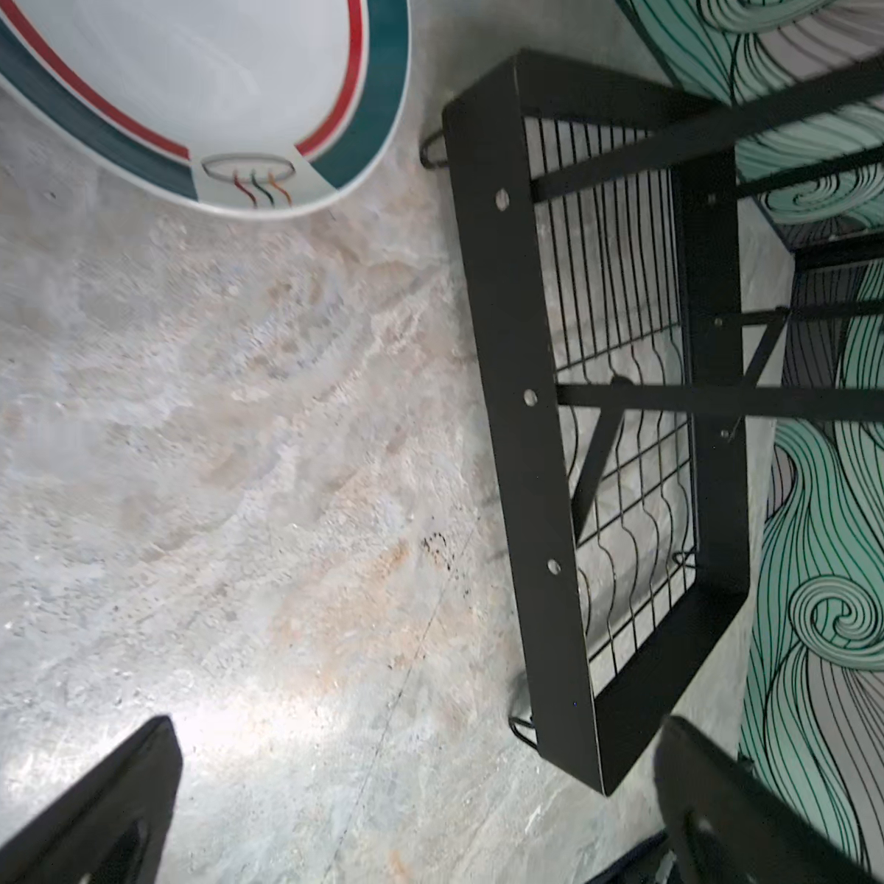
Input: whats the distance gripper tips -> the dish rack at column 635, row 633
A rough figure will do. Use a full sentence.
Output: From the end effector fingertips to the dish rack at column 635, row 633 it is 0.40 m.
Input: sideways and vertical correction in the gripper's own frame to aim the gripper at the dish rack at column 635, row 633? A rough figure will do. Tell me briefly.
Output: Go 0.19 m right and 0.24 m down.
